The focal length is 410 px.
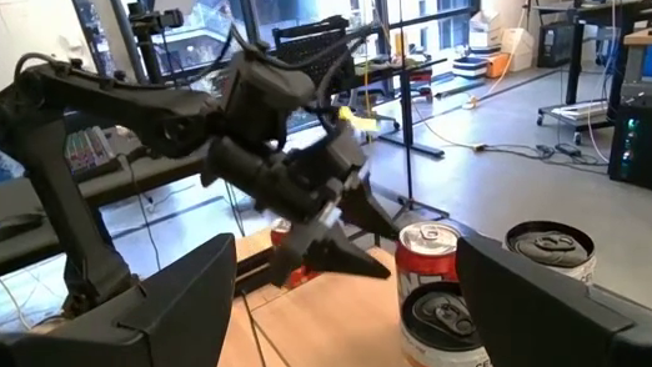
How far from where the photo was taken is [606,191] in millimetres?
2531

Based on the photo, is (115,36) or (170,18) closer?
(115,36)

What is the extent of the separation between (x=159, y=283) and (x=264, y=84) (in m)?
0.288

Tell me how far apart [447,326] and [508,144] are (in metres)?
3.460

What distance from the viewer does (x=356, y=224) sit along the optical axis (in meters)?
0.437

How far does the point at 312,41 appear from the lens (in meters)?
2.390

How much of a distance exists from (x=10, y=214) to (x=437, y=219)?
211.3 centimetres

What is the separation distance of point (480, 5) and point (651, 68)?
301.2 centimetres

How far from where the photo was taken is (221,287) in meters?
0.090

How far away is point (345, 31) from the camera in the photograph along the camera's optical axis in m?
2.488

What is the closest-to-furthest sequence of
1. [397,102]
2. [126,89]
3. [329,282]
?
1. [126,89]
2. [329,282]
3. [397,102]

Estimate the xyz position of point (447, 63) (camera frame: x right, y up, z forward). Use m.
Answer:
(1.660, 1.646, 5.525)

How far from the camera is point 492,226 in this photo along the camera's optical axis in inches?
92.39

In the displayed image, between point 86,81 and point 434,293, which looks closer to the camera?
point 434,293

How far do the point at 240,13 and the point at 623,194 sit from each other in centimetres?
323.8

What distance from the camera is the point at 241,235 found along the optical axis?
2619 mm

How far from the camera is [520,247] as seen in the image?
280 millimetres

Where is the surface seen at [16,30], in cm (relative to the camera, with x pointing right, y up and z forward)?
(-221.7, 109.6, 281.3)

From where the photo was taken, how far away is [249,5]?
11.574 ft

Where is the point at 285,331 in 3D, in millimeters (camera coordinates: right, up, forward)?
(-45, -164, 449)

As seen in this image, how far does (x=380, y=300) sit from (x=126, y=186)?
0.793m

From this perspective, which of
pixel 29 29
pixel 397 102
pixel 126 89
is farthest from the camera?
pixel 397 102

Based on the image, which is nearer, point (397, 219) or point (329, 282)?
point (329, 282)
